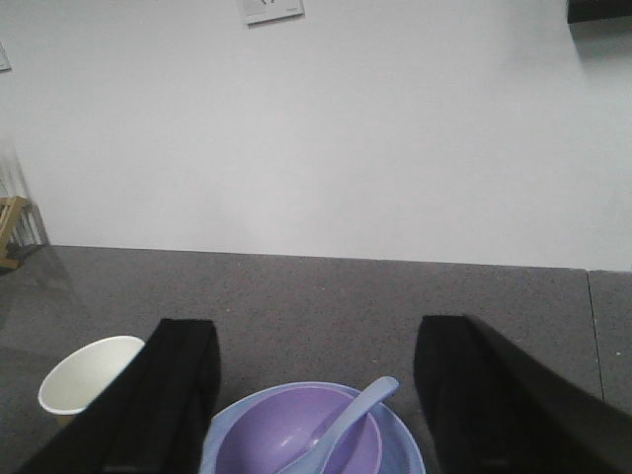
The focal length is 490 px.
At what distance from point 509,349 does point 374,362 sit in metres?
0.479

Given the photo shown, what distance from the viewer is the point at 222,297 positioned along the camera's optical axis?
74.4 cm

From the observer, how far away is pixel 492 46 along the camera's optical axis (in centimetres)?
56.0

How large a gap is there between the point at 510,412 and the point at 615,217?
604mm

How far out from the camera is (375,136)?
0.663 m

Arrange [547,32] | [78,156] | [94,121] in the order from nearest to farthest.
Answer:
[547,32], [94,121], [78,156]

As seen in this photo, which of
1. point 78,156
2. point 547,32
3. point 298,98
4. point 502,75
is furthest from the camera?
point 78,156

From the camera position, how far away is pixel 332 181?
72.1 centimetres

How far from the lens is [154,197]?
0.878 meters

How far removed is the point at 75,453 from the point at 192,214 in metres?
0.814

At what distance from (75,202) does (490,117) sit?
785 millimetres

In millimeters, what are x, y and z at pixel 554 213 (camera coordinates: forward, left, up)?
(619, -300, 11)

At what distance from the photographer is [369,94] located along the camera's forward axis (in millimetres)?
639

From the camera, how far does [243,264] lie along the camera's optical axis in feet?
2.710

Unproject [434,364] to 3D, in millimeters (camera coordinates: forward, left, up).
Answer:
(104, -25, -30)

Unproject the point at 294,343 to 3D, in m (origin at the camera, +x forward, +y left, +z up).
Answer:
(0.615, 0.026, -0.152)

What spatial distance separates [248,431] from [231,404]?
0.116 m

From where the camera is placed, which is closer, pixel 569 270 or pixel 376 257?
pixel 569 270

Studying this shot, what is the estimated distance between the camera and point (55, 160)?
3.068ft

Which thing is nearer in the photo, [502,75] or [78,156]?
[502,75]

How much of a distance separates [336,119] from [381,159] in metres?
0.083

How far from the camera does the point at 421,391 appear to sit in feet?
0.367

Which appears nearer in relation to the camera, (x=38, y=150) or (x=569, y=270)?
(x=569, y=270)
